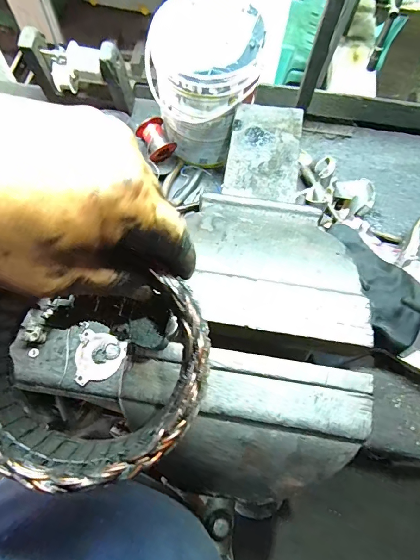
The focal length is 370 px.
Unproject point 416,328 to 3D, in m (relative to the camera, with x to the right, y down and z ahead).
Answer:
(0.292, 0.069, 0.531)

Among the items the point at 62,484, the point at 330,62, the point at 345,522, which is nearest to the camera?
the point at 62,484

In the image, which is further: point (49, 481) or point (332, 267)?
point (332, 267)

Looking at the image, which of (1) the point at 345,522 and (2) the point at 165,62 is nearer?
(2) the point at 165,62

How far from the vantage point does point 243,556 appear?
109.4cm

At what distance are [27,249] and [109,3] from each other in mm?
2515

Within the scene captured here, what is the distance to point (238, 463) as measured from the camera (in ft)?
0.98

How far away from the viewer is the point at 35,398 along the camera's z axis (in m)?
0.88

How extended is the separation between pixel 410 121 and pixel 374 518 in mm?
1159

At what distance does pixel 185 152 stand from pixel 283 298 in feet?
1.44

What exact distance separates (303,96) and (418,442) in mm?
583

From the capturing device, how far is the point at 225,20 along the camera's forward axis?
610 mm

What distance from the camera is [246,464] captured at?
0.30 meters

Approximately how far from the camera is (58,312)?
258 mm

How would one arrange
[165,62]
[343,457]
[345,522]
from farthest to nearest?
1. [345,522]
2. [165,62]
3. [343,457]

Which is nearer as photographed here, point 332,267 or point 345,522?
point 332,267

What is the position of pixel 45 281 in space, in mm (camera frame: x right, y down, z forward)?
(-68, 1, 149)

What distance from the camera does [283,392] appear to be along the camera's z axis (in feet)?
0.94

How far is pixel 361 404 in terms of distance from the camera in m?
0.28

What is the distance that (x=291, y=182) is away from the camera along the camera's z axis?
50.8 centimetres

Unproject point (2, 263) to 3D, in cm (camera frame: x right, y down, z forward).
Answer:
(-8.0, -0.6, 13.8)

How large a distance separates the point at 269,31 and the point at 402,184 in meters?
0.40

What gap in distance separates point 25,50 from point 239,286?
1.947ft
